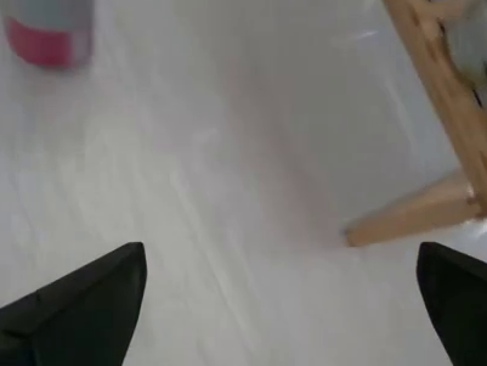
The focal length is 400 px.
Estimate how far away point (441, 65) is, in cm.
26.2
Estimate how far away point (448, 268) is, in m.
0.094
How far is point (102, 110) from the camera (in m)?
0.340
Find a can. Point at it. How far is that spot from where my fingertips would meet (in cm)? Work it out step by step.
Where the fingertips would meet: pixel (287, 264), depth ≈ 10.9 cm
Can: pixel (46, 4), depth ≈ 26.0 cm
Forward = object depth − fingertip depth = 26.0 − 10.9 = 15.1 cm
Right of the fingertips ≈ -14.4 cm
Down from the fingertips ≈ -14.6 cm
Total distance = √(forward² + right² + down²) = √(15.1² + (-14.4)² + (-14.6)²) = 25.5 cm
